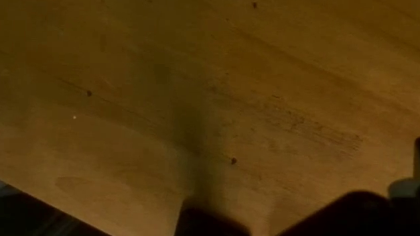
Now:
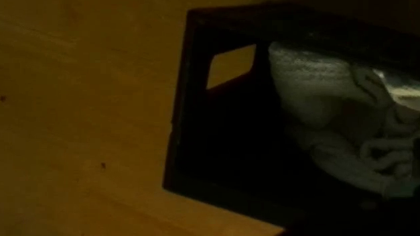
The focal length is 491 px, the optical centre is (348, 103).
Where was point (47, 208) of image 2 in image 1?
[196, 48]
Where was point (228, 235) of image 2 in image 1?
[370, 78]
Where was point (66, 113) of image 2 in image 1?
out of view
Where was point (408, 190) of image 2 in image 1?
on the gripper
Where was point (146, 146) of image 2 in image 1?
out of view
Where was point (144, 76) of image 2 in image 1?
out of view
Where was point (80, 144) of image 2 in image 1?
out of view
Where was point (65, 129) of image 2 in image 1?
out of view
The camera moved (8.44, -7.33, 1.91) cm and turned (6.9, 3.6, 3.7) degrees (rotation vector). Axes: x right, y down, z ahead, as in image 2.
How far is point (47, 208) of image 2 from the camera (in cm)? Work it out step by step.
Same point in image 1: (196, 48)
Lens distortion: small
With the camera's turn undone = (196, 48) rotated by (-6.9, -3.6, -3.7) degrees = (161, 118)
Shift in x = 161 - 47 = 114 px
Pixels from centre = 161 - 348 = -187 px
Depth = (focal length × move right - pixels from centre × move ahead) / shift = (491 × 8.44 - (-187) × 1.91) / 114 = (4144.04 - (-357.17)) / 114 = 4501.21 / 114 = 39.5 cm
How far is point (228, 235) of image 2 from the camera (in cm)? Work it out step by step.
Same point in image 1: (370, 78)
Lens distortion: small
With the camera's turn undone = (370, 78) rotated by (-6.9, -3.6, -3.7) degrees = (339, 137)
Shift in x = 339 - 228 = 111 px
Pixels from centre = 339 - 348 = -9 px
Depth = (focal length × move right - pixels from centre × move ahead) / shift = (491 × 8.44 - (-9) × 1.91) / 111 = (4144.04 - (-17.19)) / 111 = 4161.23 / 111 = 37.5 cm
